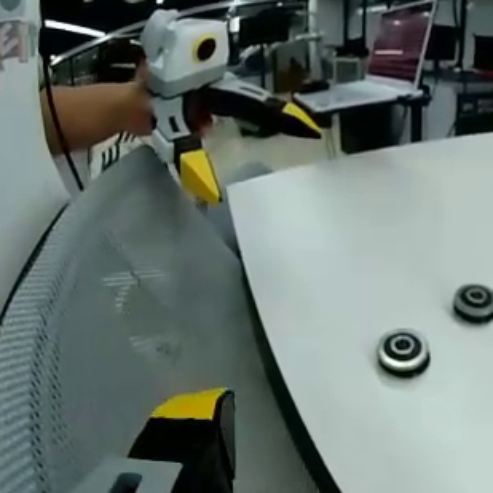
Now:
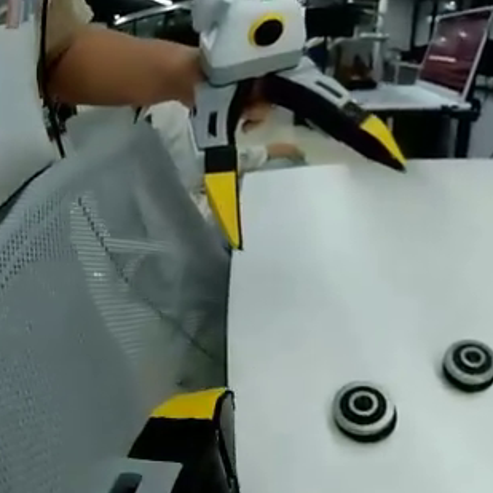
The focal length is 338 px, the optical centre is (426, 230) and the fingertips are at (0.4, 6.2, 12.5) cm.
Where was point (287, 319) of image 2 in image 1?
[311, 295]
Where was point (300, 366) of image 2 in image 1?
[336, 328]
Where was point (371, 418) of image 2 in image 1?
[410, 355]
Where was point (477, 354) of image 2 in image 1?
[480, 293]
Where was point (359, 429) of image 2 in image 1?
[403, 366]
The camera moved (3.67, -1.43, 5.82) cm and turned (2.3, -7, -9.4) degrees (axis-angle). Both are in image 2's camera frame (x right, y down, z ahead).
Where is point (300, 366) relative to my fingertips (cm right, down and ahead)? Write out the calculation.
In image 1: (336, 328)
Lens distortion: too large to triangulate
Depth ≈ 23.8 cm
Right of the camera ≈ -9.9 cm
Down from the camera ≈ 10.7 cm
From the fingertips = (right, down, depth) - fingertips = (-9.9, 10.7, 23.8) - (0.4, 6.2, 12.5) = (-10.3, 4.5, 11.3) cm
Between the fingers? no
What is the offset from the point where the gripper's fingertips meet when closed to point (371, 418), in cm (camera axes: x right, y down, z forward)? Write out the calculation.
In image 1: (410, 355)
Lens distortion: too large to triangulate
Depth ≈ 19.2 cm
Right of the camera ≈ -3.6 cm
Down from the camera ≈ 12.1 cm
From the fingertips = (right, down, depth) - fingertips = (-3.6, 12.1, 19.2) - (0.4, 6.2, 12.5) = (-4.0, 5.9, 6.7) cm
Between the fingers? no
